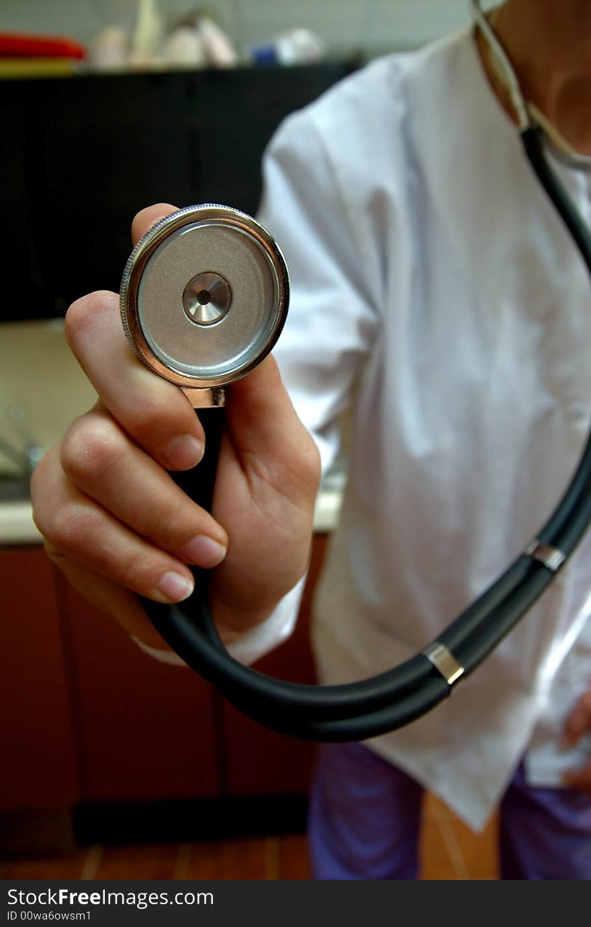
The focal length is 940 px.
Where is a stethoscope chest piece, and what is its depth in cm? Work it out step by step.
Position in the image: (204, 297)
Edge pixels: (183, 387), (224, 206)
Apparent size = √((224 - 183)² + (387 - 206)²) = 186 px
Actual size ≈ 4.6 cm
Distance from the camera = focal length × actual size / apparent size = 940 × 4.6 / 186 = 23.2 cm
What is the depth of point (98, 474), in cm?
27.3
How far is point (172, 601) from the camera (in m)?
0.267
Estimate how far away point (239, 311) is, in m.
0.234
